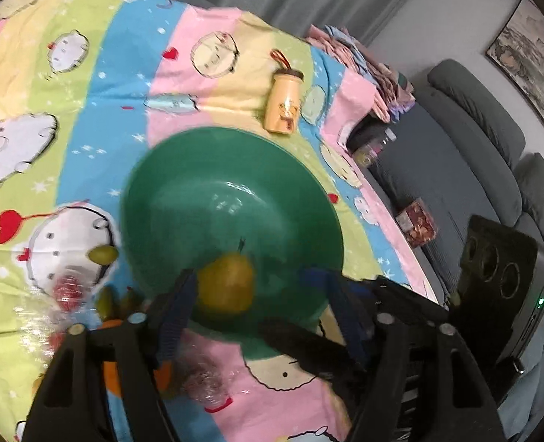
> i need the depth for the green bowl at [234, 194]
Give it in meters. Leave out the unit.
0.287
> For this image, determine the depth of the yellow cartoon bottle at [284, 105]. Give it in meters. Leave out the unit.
0.408
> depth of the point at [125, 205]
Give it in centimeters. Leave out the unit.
13.9
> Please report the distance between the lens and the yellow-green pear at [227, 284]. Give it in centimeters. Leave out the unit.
16.3
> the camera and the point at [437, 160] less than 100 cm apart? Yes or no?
Yes.
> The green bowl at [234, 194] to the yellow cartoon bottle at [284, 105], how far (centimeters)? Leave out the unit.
24.0
